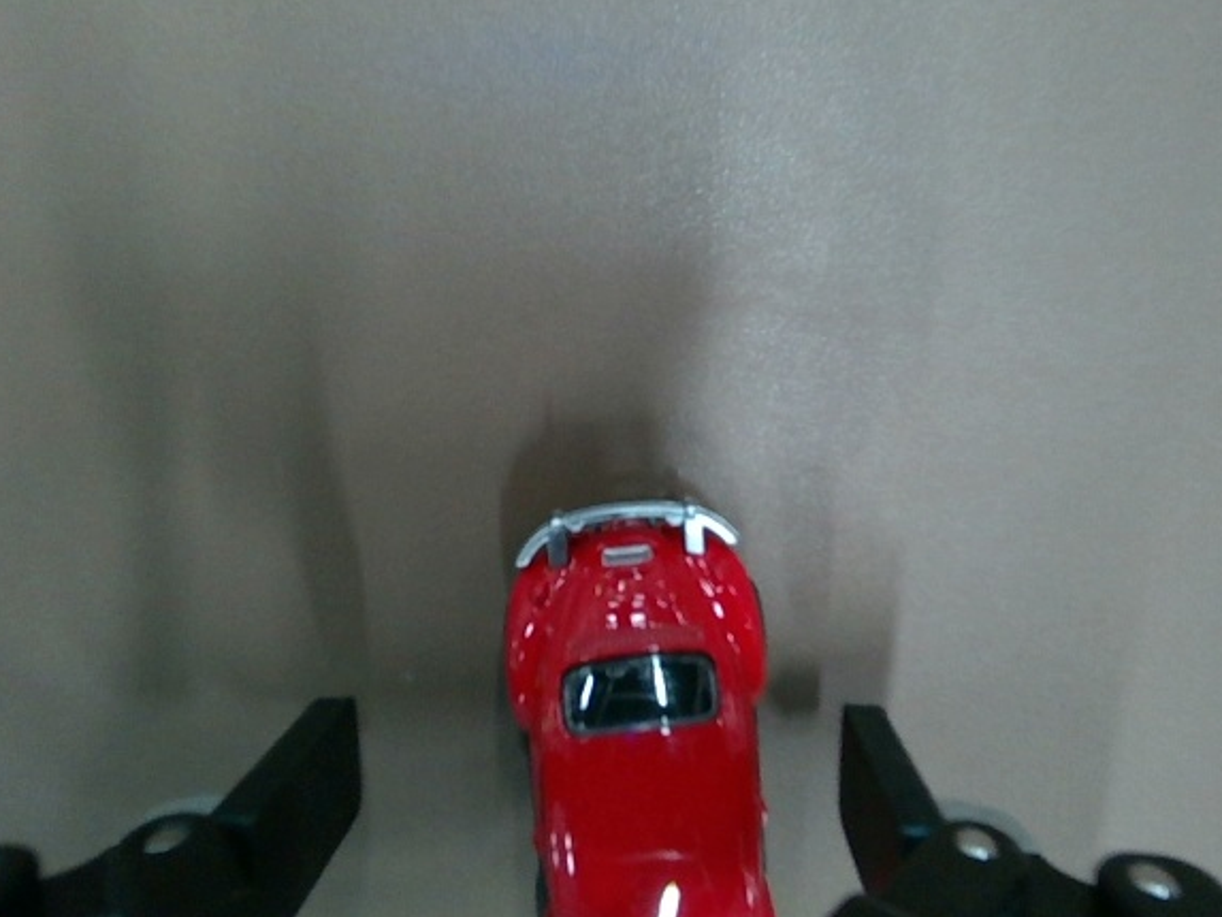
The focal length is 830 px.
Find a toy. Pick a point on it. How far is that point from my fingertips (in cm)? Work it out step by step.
Where the fingertips would meet: at (607, 726), depth ≈ 16.4 cm
Toy: at (636, 634), depth ≈ 12.6 cm
Forward = object depth - fingertip depth = 12.6 - 16.4 = -3.8 cm
Right of the fingertips ≈ 0.7 cm
Down from the fingertips ≈ -2.8 cm
Distance = √(forward² + right² + down²) = √((-3.8)² + 0.7² + (-2.8)²) = 4.8 cm
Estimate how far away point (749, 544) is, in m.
0.158
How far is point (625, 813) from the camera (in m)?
0.120
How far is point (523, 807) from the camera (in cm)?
16.3
